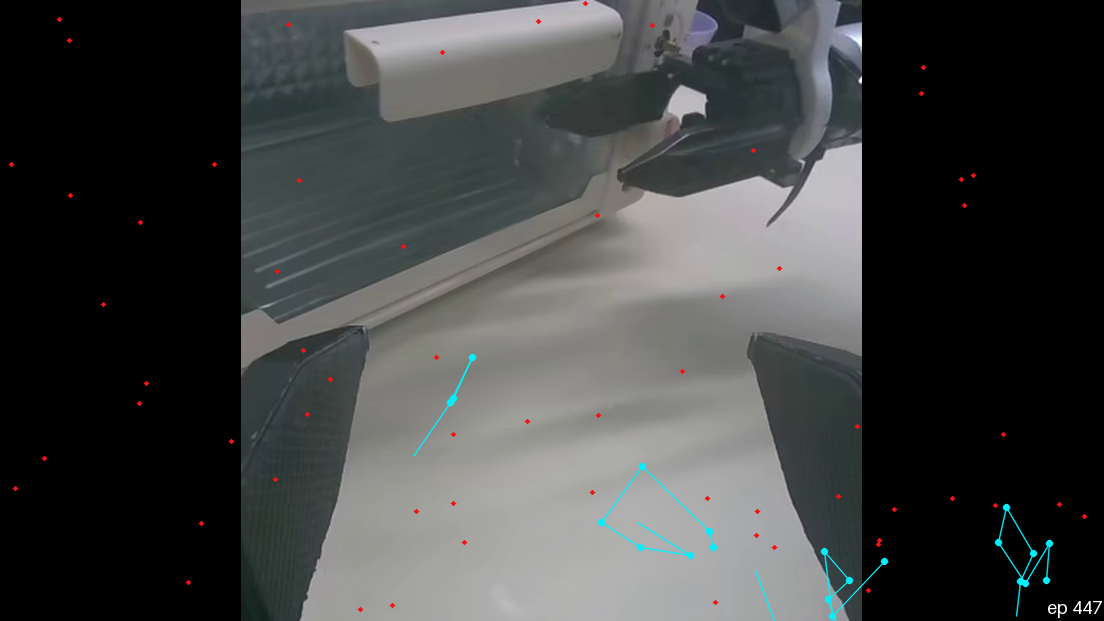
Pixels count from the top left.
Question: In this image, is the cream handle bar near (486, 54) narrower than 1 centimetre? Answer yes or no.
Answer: no

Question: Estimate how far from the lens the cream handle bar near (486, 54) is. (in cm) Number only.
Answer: 20.4

